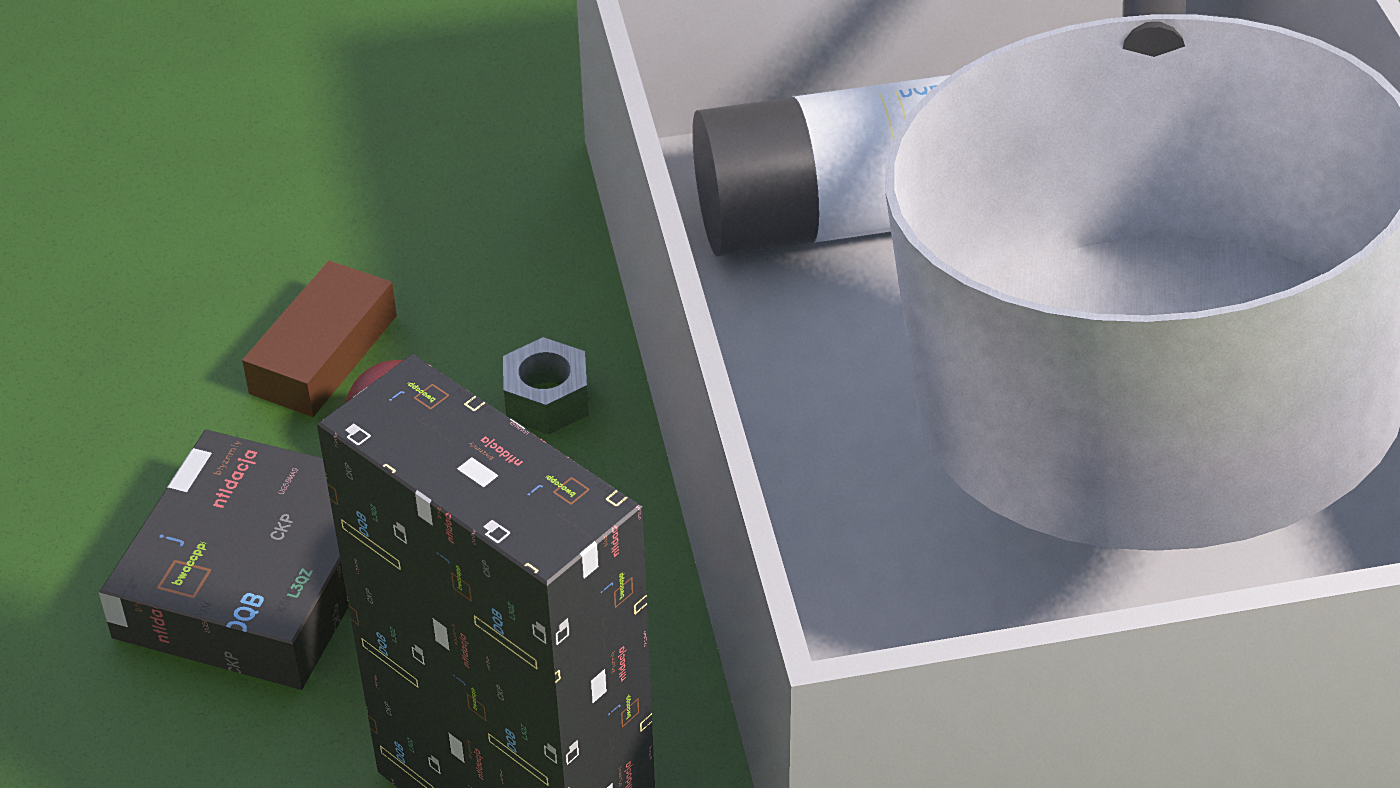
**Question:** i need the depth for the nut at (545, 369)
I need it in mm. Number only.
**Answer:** 1004

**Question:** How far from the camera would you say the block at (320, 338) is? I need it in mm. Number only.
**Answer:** 1001

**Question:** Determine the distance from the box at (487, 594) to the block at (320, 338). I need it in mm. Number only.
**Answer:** 288

